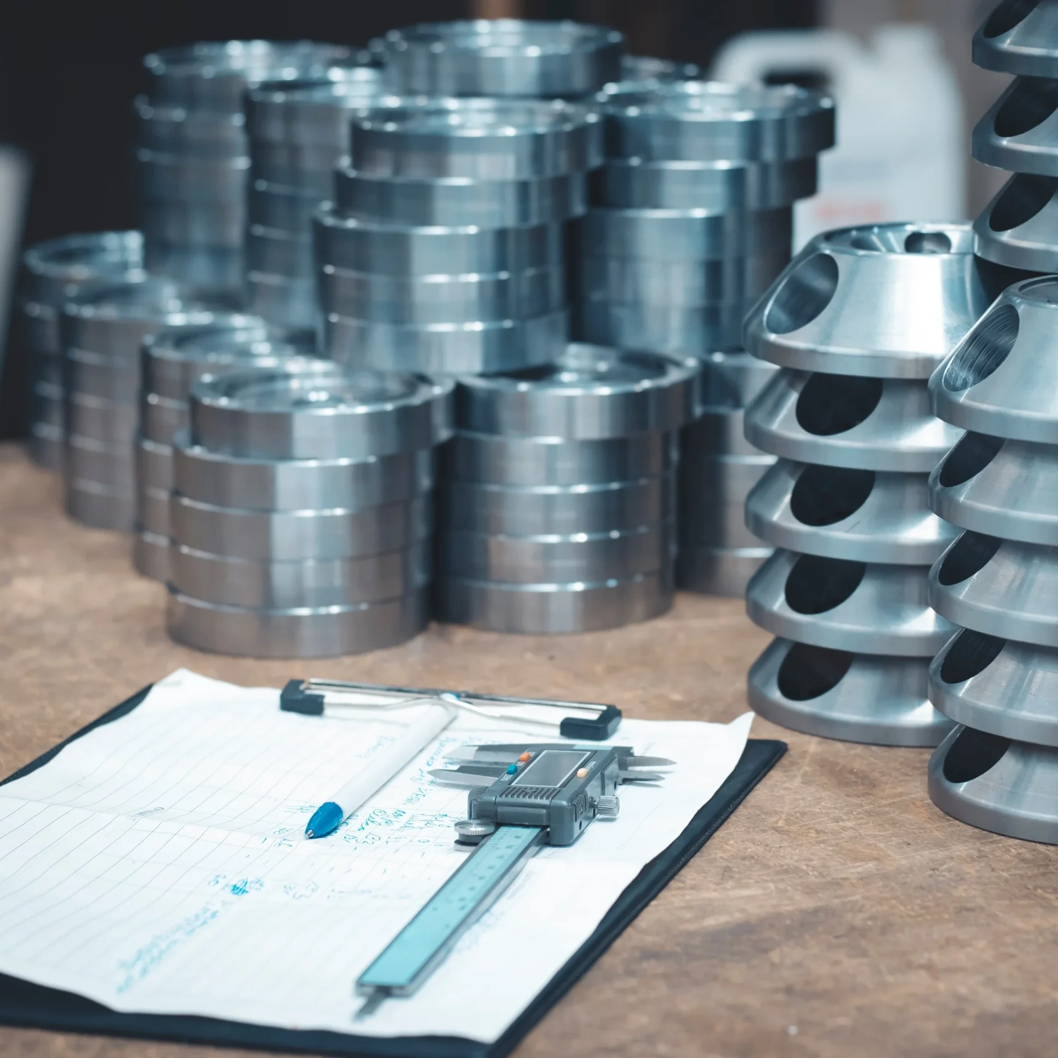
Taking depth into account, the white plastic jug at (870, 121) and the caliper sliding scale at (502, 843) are 114.5 cm apart.
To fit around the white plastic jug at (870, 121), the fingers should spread 17.8 cm.
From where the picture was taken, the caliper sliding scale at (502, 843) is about 109.9 cm away.
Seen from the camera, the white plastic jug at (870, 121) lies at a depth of 215.8 cm.
